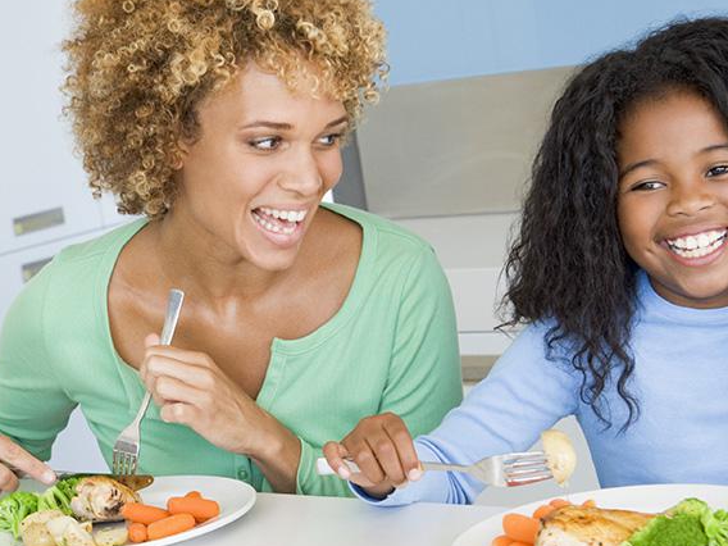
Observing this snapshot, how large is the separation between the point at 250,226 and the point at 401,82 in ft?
5.32

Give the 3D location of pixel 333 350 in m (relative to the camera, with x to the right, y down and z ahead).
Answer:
(-0.04, 0.10, 1.72)

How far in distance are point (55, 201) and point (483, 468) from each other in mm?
2428

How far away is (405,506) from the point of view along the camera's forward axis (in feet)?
4.46

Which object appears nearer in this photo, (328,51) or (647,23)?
(328,51)

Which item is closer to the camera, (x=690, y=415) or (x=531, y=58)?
(x=690, y=415)

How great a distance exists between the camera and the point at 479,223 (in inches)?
124

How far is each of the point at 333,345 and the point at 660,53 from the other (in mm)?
520

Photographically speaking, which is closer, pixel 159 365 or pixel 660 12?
pixel 159 365

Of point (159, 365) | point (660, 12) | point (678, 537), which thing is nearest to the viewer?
point (678, 537)

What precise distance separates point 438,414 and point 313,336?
0.19 meters

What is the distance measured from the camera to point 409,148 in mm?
3263

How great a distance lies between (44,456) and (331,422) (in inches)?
17.8

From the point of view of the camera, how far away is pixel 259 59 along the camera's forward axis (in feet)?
5.29

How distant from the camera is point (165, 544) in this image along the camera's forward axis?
1291 millimetres

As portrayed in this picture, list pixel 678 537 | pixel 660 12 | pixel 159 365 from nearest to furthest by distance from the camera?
pixel 678 537, pixel 159 365, pixel 660 12

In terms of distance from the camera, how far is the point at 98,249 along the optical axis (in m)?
1.81

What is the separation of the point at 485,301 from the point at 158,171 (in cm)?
108

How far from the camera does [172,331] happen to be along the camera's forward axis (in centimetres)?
162

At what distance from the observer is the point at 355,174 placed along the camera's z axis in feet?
11.0

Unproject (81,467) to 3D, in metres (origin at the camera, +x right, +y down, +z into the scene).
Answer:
(-0.76, 0.52, 3.70)

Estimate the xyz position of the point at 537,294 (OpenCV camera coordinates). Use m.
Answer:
(0.21, 0.03, 1.73)

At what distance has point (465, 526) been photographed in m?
1.28
